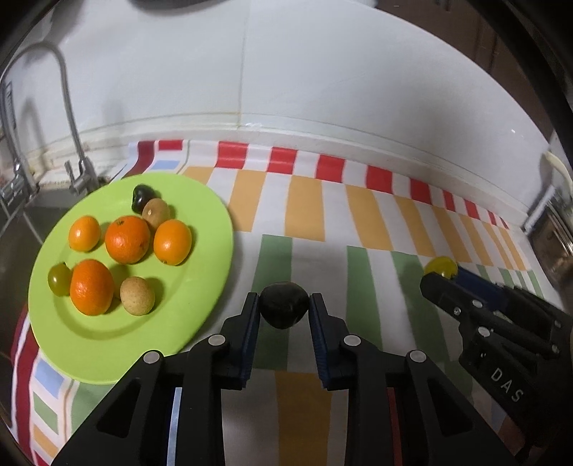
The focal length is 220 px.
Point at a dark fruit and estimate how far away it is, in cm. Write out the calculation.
Location: (283, 303)
Edge pixels: (266, 320), (299, 286)
Apparent span = sqrt((299 - 266)^2 + (320 - 286)^2) = 47 px
Real span: about 2.6 cm
Depth = focal length * real span / apparent span = 220 * 2.6 / 47 = 12.2 cm
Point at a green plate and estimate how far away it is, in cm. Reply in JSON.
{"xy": [116, 331], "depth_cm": 11.1}
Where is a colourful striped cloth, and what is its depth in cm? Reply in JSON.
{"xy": [353, 232], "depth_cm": 21.4}
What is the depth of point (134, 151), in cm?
26.3
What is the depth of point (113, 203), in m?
0.187
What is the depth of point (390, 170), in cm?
28.7
